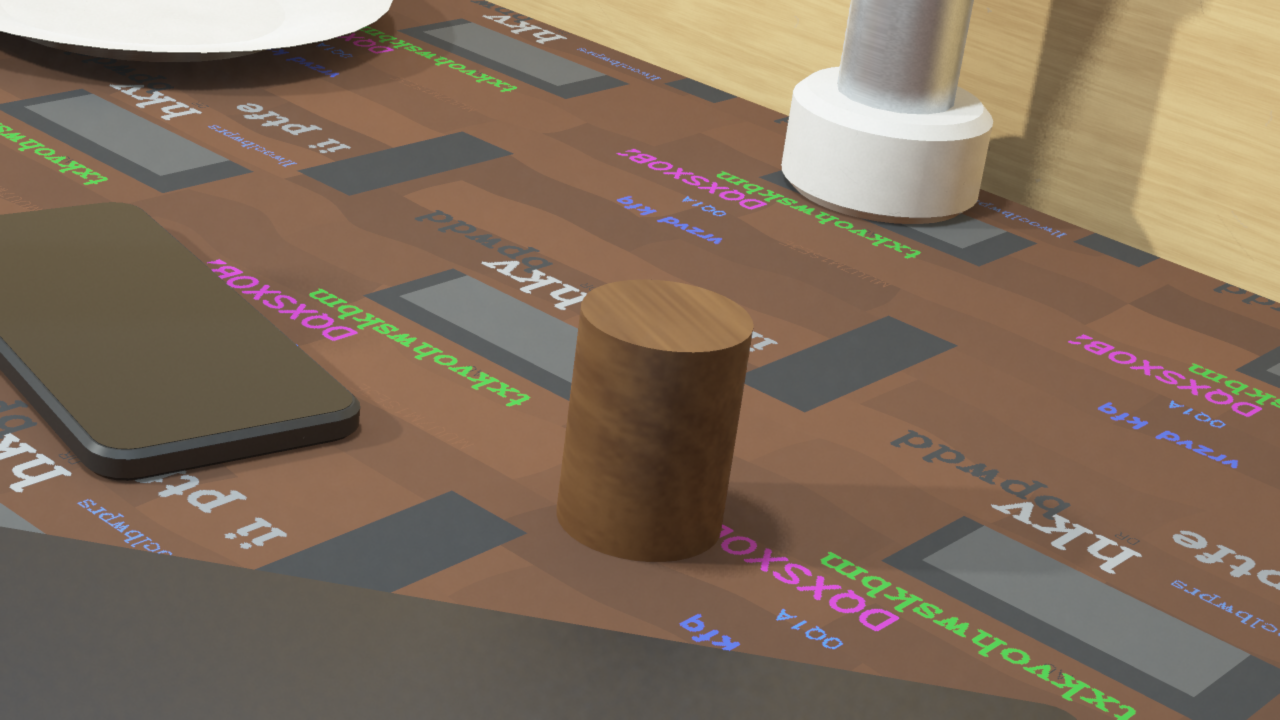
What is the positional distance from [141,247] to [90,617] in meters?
0.199

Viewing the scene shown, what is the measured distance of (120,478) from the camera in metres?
0.507

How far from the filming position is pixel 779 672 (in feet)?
1.465

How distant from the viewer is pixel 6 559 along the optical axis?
0.449 metres

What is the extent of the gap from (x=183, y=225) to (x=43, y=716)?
27.2 cm

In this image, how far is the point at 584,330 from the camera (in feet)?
1.619

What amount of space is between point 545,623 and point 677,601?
47 millimetres

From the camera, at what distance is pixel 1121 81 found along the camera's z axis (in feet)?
2.480

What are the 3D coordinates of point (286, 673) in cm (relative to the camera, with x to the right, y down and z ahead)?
(-6.9, 6.1, 42.4)

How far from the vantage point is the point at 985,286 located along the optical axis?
686 millimetres

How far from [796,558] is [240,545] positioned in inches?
5.09

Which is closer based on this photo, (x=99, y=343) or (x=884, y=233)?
(x=99, y=343)

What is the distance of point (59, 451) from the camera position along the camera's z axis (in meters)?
0.518

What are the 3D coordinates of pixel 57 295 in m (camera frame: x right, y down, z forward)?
(-0.154, -0.017, 0.577)

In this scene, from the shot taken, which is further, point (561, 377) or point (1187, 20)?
point (1187, 20)

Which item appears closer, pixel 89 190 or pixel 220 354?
pixel 220 354

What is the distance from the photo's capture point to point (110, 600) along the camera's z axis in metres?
0.440
